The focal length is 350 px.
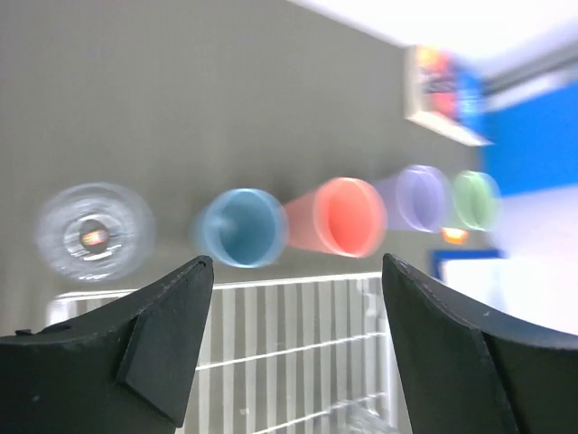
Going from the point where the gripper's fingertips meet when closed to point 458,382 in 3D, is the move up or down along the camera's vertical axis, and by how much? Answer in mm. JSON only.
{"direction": "down", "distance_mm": 17}

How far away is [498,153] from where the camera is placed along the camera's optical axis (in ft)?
2.46

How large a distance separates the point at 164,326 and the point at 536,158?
31.27 inches

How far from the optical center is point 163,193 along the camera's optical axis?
0.41 metres

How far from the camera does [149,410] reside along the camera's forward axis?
0.09 metres

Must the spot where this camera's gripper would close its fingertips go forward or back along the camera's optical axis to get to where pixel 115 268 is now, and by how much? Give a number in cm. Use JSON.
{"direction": "forward", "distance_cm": 22.5}

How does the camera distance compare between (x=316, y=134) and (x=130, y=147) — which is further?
(x=316, y=134)

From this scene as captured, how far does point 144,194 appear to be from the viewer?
398 millimetres

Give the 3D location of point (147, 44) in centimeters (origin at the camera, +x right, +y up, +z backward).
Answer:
(-17.3, 20.5, -41.5)

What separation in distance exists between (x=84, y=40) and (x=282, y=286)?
1.211 ft

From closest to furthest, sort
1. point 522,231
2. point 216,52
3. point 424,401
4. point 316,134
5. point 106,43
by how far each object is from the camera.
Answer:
point 424,401 < point 106,43 < point 216,52 < point 316,134 < point 522,231

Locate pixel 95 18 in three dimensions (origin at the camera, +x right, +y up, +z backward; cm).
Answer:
(-22.1, 22.1, -38.8)

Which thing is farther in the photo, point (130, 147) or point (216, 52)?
point (216, 52)

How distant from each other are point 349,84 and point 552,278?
548 mm

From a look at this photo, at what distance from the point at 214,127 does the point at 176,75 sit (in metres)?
0.08

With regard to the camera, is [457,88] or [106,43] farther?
[457,88]

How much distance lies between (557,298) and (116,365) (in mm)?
826

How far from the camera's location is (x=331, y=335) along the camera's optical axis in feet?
1.67

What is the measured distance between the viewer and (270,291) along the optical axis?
0.47 m

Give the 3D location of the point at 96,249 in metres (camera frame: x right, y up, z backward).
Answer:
(-0.207, -0.033, -0.367)

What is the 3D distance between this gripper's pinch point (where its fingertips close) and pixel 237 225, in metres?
0.29

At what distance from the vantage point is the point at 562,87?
25.99 inches

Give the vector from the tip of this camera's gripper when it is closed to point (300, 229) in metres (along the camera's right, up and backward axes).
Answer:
(0.007, 0.006, -0.255)

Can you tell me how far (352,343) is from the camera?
1.719ft

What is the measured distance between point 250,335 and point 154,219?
18.6cm

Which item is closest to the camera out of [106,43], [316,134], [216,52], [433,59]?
[106,43]

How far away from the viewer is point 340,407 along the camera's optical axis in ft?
1.66
